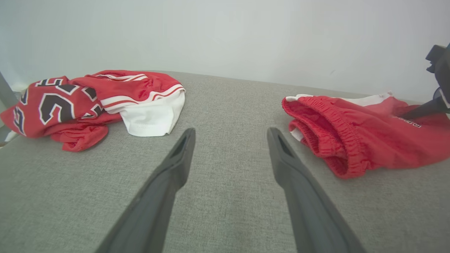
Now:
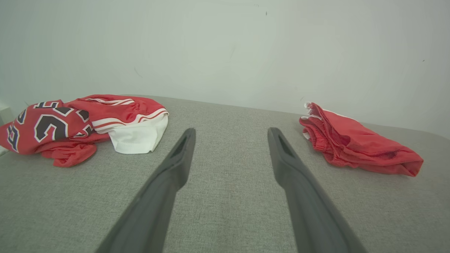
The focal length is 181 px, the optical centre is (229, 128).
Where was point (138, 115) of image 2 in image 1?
[151, 93]
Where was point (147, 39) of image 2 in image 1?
[159, 5]
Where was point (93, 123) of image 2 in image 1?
[102, 102]
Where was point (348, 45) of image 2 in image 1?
[397, 4]
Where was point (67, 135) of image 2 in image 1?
[74, 116]
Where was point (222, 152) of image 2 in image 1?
[248, 135]
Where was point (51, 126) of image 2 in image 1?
[56, 106]
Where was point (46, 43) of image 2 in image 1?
[55, 17]
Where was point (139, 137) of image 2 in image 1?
[153, 117]
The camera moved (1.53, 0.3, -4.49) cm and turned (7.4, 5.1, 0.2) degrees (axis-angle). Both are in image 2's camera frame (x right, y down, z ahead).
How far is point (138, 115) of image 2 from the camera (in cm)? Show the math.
Same point in image 1: (151, 93)
Lens distortion: small
Corrected for the turn = (151, 93) rotated by (-7.4, -5.1, -0.2) degrees = (132, 116)
Shift in x = 132 − 138 = -6 px, too small to triangulate
Depth by eye ≈ 32.2 cm
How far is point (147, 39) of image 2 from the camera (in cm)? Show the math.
Same point in image 1: (159, 5)
Lens distortion: small
Corrected for the turn = (159, 5) rotated by (-7.4, -5.1, -0.2) degrees = (146, 33)
Shift in y = 33 − 39 = -6 px, too small to triangulate
Depth by eye ≈ 57.5 cm
